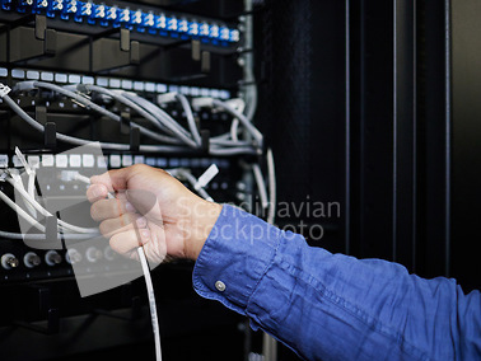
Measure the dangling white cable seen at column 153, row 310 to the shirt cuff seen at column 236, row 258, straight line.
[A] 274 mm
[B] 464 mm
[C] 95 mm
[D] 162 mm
C
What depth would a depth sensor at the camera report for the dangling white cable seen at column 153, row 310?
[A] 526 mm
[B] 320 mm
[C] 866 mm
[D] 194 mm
C
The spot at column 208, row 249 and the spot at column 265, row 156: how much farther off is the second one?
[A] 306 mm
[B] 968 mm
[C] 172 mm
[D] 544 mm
C
